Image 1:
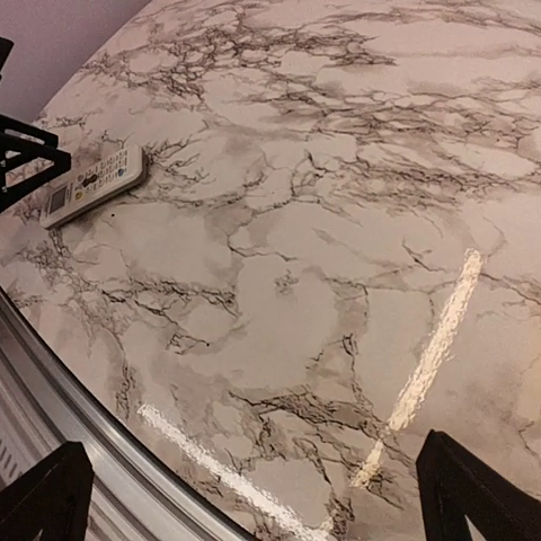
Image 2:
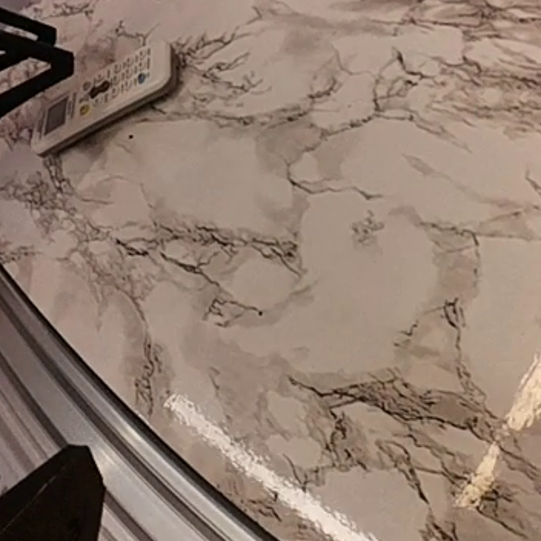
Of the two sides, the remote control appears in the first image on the left.
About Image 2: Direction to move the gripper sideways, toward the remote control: left.
